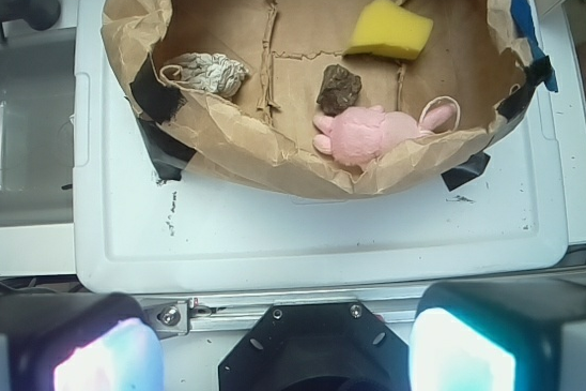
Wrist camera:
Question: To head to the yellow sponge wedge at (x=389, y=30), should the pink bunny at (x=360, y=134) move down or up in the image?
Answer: Up.

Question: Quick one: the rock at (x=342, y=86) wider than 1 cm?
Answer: Yes.

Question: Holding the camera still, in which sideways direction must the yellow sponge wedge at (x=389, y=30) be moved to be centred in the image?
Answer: Left.

